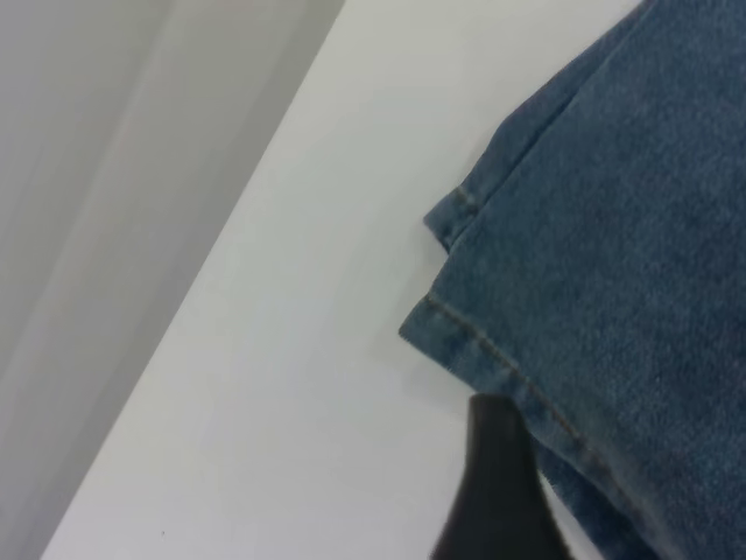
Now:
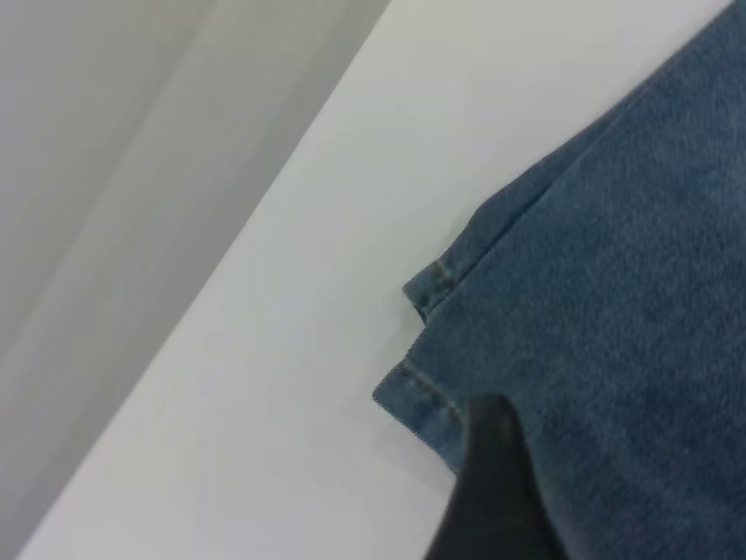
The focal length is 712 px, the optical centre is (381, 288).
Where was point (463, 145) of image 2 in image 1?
[478, 68]
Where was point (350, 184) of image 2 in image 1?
[361, 121]
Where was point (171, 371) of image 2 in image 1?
[194, 327]
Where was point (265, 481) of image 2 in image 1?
[296, 430]
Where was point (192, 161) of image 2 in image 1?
[197, 111]
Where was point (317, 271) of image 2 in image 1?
[333, 214]
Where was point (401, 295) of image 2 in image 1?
[421, 227]
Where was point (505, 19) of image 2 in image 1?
out of view
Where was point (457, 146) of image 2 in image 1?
[471, 70]
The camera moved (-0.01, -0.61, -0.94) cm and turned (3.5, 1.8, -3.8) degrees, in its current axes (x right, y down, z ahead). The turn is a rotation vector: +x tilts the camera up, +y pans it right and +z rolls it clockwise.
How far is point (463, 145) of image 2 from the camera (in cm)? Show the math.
Match in image 1: (478, 68)
Lens distortion: small
Without the rotation = (478, 68) rotated by (-3.5, -1.8, 3.8) degrees = (467, 122)
Shift in y = 122 - 145 = -23 px
Pixels from centre = 122 - 288 = -166 px
Depth = (focal length · move down - pixels from centre · move ahead) / shift = (712 · (-0.61) - (-166) · (-0.94)) / (-23) = (-434.32 - 156.04) / (-23) = -590.36 / (-23) = 25.7 cm
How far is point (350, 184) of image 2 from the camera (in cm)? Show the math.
Match in image 1: (361, 121)
Lens distortion: small
Without the rotation = (361, 121) rotated by (-3.5, -1.8, 3.8) degrees = (349, 164)
Shift in y = 164 - 184 = -20 px
Pixels from centre = 164 - 288 = -124 px
Depth = (focal length · move down - pixels from centre · move ahead) / shift = (712 · (-0.61) - (-124) · (-0.94)) / (-20) = (-434.32 - 116.56) / (-20) = -550.88 / (-20) = 27.5 cm
